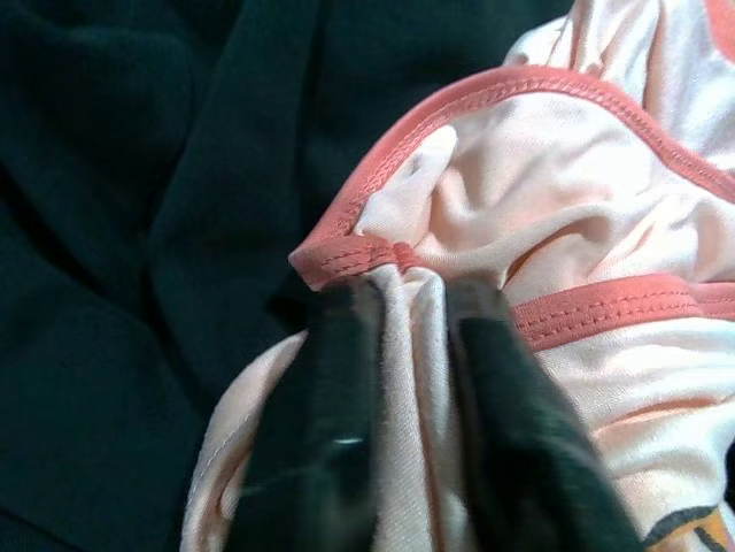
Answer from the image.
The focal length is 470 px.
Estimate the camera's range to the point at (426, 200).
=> 4.2 in
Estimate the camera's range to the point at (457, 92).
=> 4.4 in
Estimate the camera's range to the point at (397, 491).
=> 2.5 in
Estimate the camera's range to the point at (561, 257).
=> 3.8 in
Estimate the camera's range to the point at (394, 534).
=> 2.4 in
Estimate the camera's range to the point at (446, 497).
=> 2.5 in
